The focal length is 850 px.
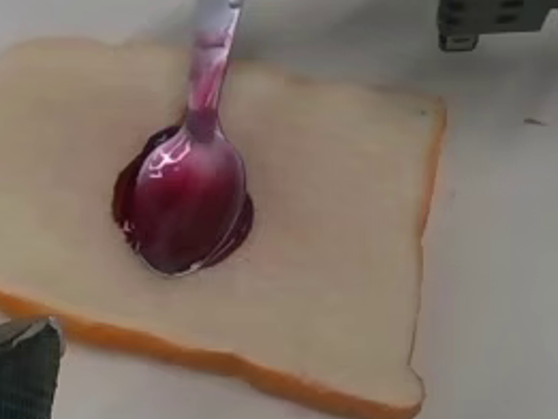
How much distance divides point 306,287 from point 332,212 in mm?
26

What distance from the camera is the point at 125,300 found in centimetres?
20.2

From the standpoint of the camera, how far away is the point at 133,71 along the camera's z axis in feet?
0.85

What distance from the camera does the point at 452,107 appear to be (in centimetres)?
27.1

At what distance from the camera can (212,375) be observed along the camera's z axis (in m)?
0.20

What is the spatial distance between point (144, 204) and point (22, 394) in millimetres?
119

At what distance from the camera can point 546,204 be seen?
0.25 m

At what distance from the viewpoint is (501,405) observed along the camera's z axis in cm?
20.1

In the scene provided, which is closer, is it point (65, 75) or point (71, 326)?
point (71, 326)

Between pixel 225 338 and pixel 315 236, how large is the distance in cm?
4.0

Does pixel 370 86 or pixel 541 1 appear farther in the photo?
pixel 370 86

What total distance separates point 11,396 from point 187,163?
126 mm

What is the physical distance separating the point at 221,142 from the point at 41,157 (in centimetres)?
5.2

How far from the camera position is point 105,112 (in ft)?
0.80

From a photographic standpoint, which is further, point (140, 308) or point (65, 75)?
point (65, 75)

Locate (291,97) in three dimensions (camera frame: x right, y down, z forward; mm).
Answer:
(4, -33, 256)

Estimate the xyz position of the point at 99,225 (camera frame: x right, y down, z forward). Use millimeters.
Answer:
(-46, 4, 217)

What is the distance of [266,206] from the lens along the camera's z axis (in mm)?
226

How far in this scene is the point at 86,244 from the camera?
8.36 inches

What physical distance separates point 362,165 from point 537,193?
0.06 metres

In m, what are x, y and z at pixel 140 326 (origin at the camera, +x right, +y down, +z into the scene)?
(-0.033, 0.028, 0.197)
